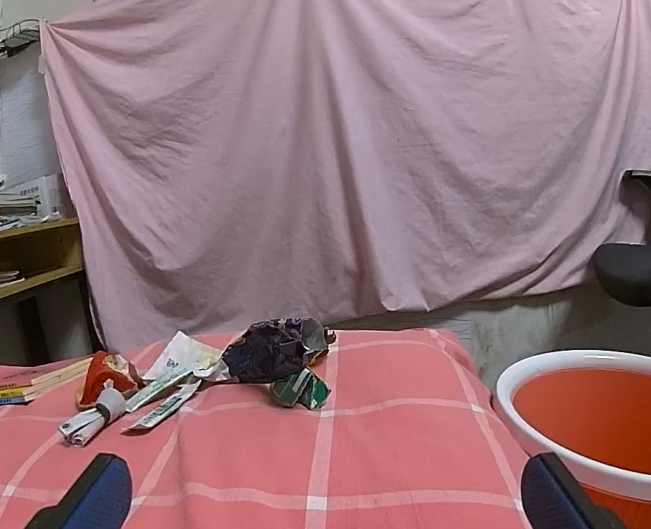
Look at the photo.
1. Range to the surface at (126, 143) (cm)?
117 centimeters
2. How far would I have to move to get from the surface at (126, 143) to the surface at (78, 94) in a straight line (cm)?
25 centimeters
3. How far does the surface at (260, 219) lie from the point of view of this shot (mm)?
1180 millimeters
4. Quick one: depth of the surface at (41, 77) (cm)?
119 centimeters
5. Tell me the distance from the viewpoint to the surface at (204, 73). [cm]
114 centimeters
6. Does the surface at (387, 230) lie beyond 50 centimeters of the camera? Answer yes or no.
yes
